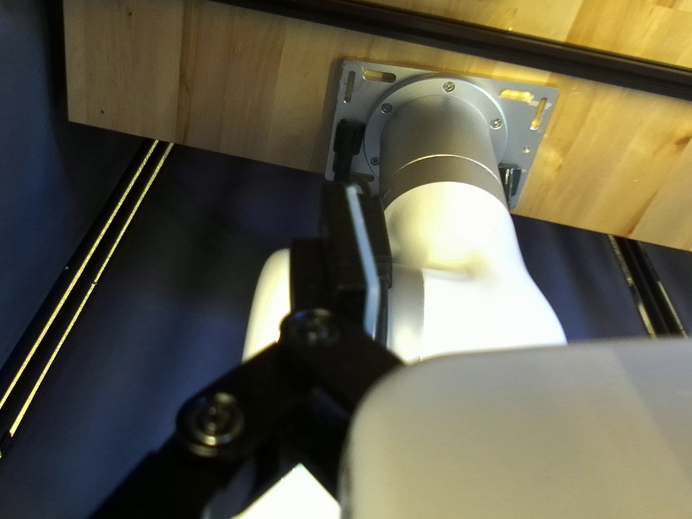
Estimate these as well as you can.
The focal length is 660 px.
Assess if point (x=37, y=471) is at a larger distance from the camera than point (x=156, y=172). Return a boolean. -> False
Ranking point (x=468, y=42) and point (x=691, y=494) by distance from the camera, which comes out farther? -> As for point (x=468, y=42) and point (x=691, y=494), the farther away is point (x=468, y=42).
What's the distance between point (x=691, y=494) and point (x=37, y=471), in m? -> The estimated distance from point (x=37, y=471) to point (x=691, y=494) is 0.675m.
